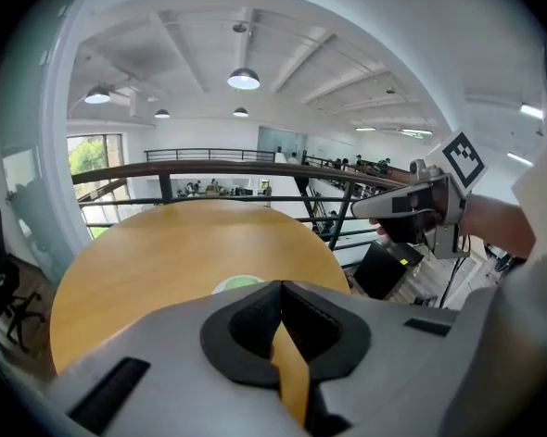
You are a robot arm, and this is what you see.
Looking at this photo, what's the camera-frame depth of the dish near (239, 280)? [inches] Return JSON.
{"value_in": 13.9}

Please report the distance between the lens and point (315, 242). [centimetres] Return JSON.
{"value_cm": 54.3}

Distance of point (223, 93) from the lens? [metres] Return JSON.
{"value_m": 4.419}

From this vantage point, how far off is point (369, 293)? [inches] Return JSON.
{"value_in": 38.4}

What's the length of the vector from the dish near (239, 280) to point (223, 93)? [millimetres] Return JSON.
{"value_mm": 7056}

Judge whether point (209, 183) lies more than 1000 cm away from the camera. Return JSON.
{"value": false}

